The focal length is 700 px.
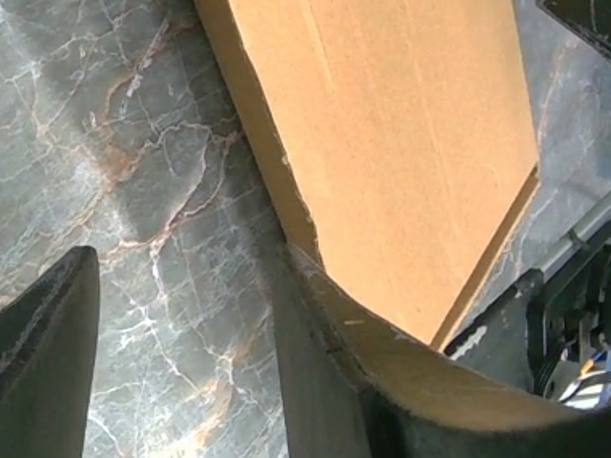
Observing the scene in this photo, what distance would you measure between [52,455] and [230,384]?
13.3cm

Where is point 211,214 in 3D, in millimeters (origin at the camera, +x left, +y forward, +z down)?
(29, 208, -4)

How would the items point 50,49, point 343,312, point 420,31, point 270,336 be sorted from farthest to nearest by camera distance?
1. point 420,31
2. point 270,336
3. point 50,49
4. point 343,312

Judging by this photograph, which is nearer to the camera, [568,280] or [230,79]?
[230,79]

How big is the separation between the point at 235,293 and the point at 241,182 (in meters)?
0.035

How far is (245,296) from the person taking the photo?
0.739 ft

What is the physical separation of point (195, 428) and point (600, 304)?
0.335 metres

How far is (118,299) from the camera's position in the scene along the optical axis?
18.3cm

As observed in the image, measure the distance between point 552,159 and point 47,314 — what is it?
0.378 m

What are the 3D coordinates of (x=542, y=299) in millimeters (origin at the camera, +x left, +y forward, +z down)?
(-132, 425, 39)

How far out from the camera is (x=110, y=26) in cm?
16.9

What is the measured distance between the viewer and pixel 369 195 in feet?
0.844

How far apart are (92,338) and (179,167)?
0.077 metres

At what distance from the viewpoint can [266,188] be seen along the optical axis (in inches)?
8.94

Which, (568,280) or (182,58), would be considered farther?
(568,280)

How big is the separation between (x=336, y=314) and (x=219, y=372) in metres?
0.121

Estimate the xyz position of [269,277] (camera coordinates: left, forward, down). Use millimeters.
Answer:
(13, 233, 16)

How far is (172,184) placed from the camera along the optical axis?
19.4cm

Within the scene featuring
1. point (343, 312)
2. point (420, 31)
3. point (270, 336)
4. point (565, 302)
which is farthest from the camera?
point (565, 302)

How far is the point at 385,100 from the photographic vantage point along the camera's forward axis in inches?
10.43

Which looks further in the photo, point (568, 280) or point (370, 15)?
point (568, 280)

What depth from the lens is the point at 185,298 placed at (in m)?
0.204

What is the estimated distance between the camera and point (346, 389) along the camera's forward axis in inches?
3.20
